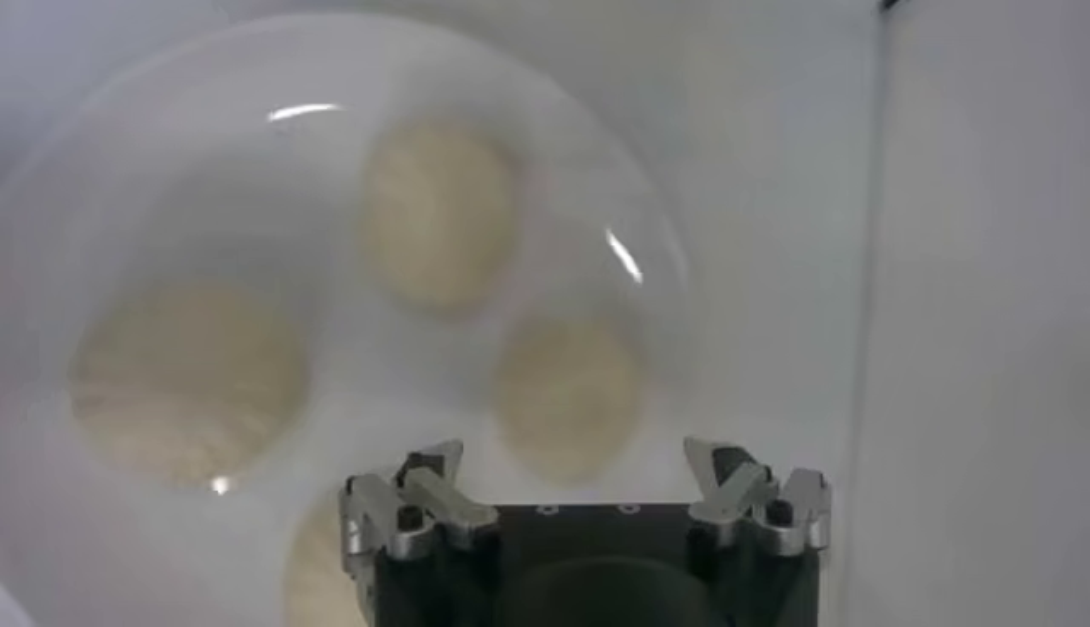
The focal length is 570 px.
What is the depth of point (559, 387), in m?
0.30
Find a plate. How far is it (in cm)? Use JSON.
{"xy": [256, 172], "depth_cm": 24.5}
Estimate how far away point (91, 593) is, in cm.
21.5
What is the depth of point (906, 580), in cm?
32.8
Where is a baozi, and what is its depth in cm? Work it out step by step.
Position in the image: (567, 396)
Opposite edges: (568, 319), (568, 481)
Size in pixels = 481 - 319 = 162 px
Physical size: about 8.5 cm
Depth = focal length * physical size / size in pixels = 570 * 8.5 / 162 = 29.9 cm
